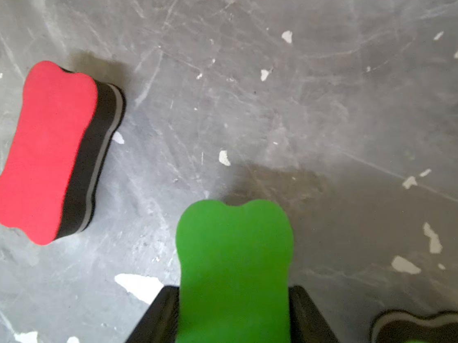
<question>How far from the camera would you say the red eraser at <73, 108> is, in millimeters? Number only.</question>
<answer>117</answer>
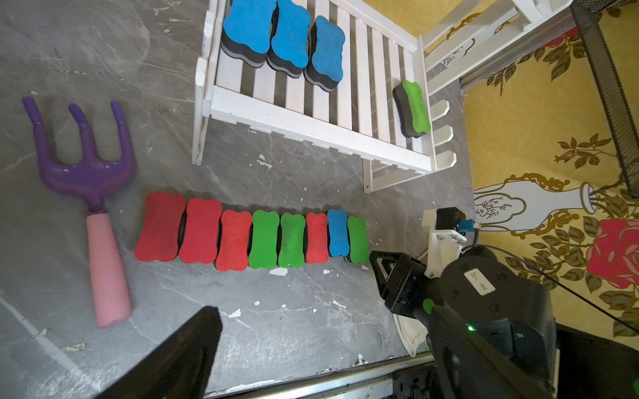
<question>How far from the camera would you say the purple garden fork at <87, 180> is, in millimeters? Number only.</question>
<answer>230</answer>
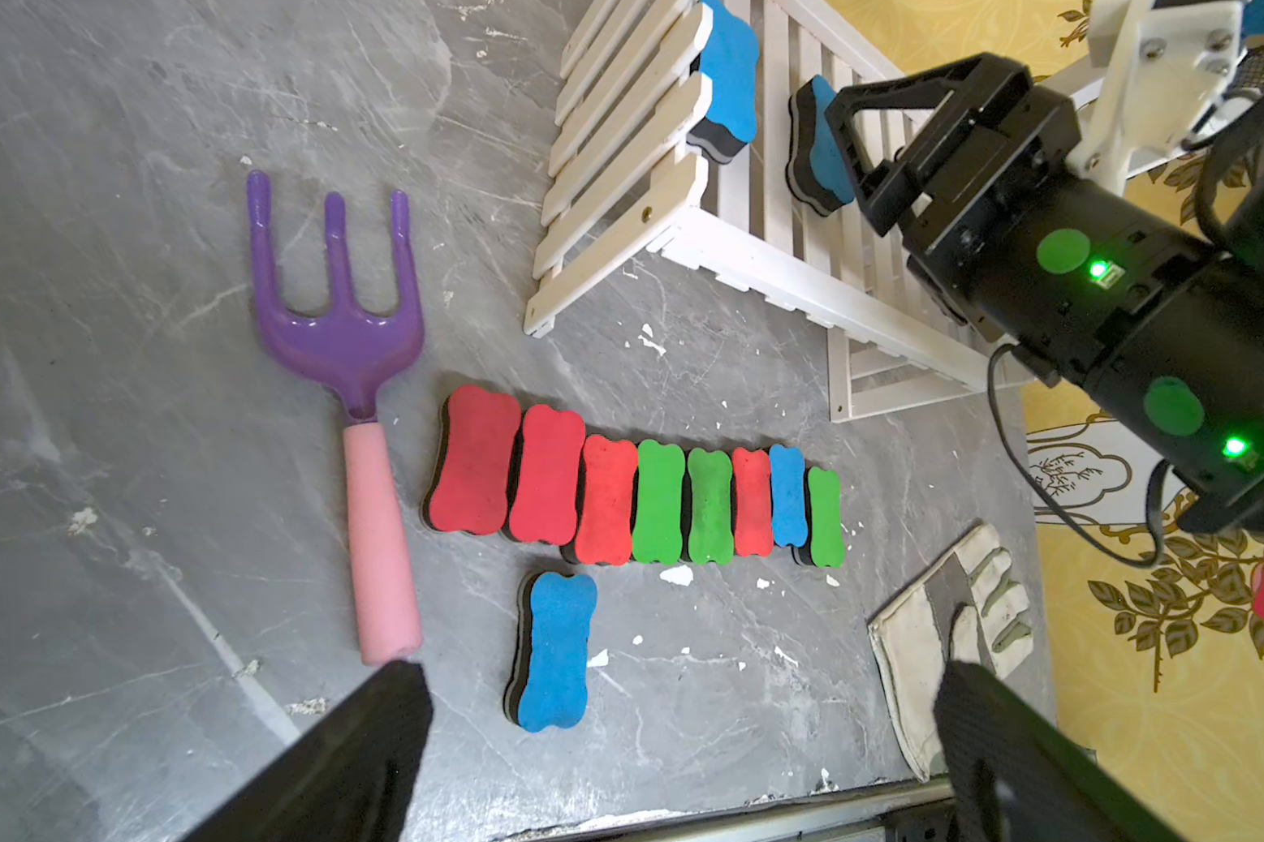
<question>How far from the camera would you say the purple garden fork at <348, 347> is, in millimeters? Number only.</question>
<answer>269</answer>
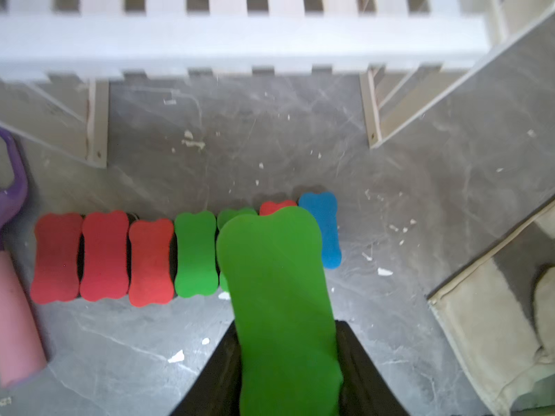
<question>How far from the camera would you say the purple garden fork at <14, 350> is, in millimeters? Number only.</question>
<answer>184</answer>
